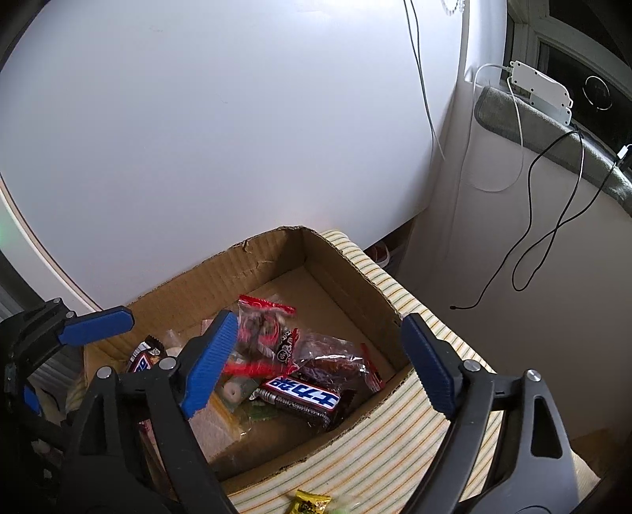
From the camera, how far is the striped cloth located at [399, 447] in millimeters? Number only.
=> 143
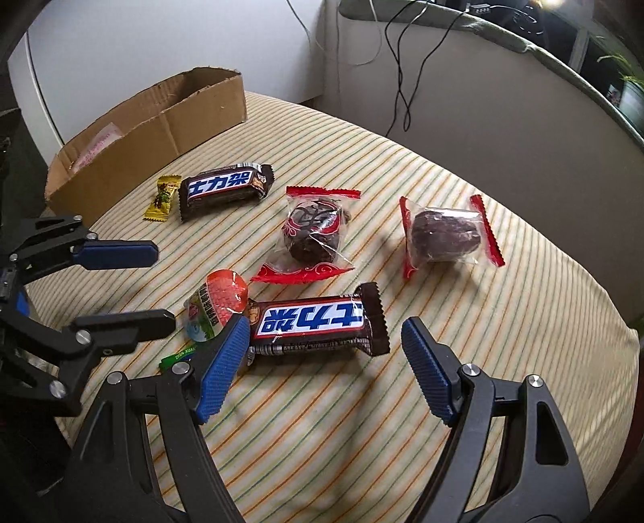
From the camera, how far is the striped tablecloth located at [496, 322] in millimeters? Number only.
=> 136
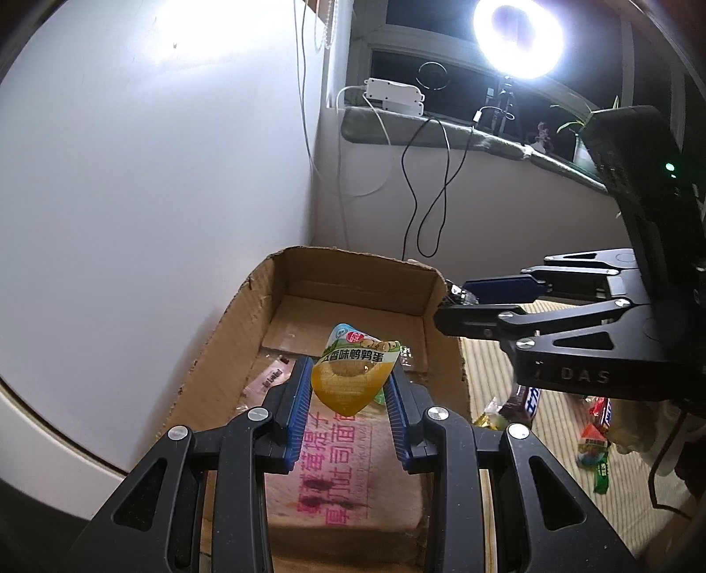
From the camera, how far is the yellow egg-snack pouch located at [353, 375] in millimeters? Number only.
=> 110
